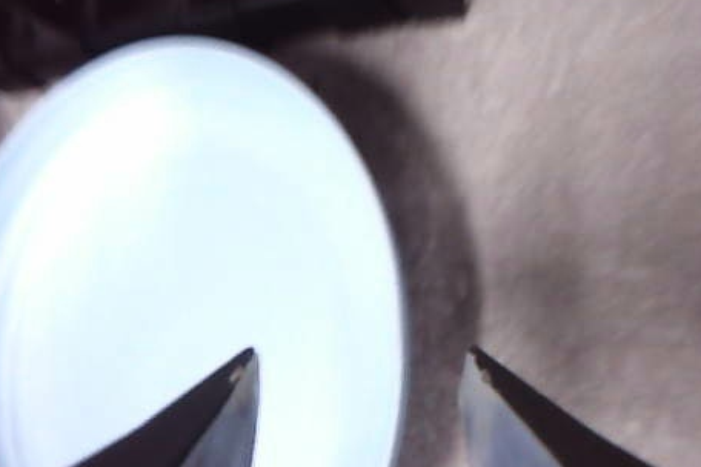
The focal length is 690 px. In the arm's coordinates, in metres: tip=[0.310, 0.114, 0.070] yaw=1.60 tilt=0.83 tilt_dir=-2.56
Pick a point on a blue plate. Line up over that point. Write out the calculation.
Blue plate: at (152, 311)
Where the gripper would land: (470, 389)
Gap right in the picture ≈ -0.117 m
Gap up in the picture ≈ 0.031 m
Picture right, in the arm's axes = (cos(yaw), sin(yaw)) = (cos(1.60), sin(1.60)) = (-0.029, 1.000)
Picture up, in the arm's axes = (-sin(yaw), cos(yaw)) = (-1.000, -0.029)
Move = gap right × picture right + gap up × picture up = -0.117 × (-0.029, 1.000) + 0.031 × (-1.000, -0.029) = (-0.028, -0.118) m
New position = tip + move = (0.310, 0.114) + (-0.028, -0.118) = (0.282, -0.004) m
Length of the move = √((-0.028)² + (-0.118)²) = 0.121 m
Lined up to begin with (within 0.02 m)? 0.121 ≥ 0.02, so no
